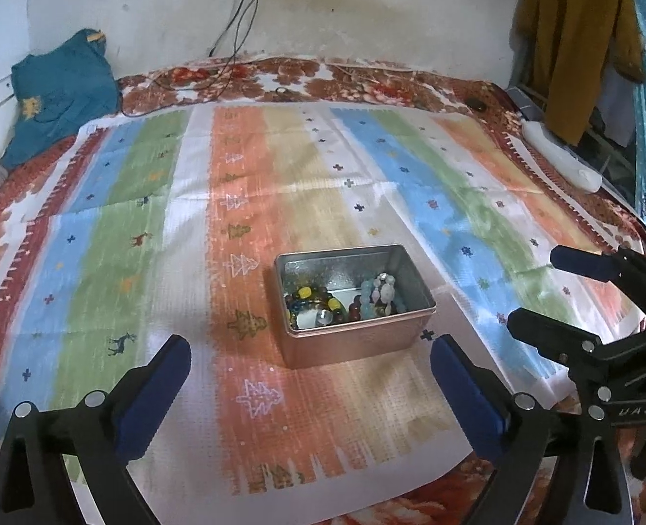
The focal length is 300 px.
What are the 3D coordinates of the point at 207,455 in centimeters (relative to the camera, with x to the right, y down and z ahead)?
(-9.3, 16.1, 19.5)

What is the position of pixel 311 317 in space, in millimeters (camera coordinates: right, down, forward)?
(-12, 59, 319)

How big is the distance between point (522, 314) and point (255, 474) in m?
0.219

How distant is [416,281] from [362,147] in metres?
0.407

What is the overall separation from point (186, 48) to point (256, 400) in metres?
1.118

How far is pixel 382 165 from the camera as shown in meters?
0.558

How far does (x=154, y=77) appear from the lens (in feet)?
2.487

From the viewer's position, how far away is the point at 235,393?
244 mm

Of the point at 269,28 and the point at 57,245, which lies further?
the point at 269,28

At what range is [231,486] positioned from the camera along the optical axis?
6.99 inches

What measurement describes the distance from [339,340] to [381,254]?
11.6 cm

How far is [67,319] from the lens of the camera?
0.826 ft

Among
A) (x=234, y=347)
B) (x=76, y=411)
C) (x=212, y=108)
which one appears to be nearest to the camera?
(x=76, y=411)

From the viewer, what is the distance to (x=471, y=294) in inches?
14.27

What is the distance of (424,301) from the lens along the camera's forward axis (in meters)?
0.279

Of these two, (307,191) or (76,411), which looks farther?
(307,191)

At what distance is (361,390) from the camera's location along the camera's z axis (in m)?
0.262

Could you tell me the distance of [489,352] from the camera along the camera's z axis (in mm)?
280

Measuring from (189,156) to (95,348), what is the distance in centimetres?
39.7

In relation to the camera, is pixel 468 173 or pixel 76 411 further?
pixel 468 173

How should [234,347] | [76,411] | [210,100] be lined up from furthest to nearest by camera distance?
[210,100]
[234,347]
[76,411]

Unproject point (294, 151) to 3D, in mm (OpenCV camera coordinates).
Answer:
(-55, -216, 553)

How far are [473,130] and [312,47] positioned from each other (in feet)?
2.113
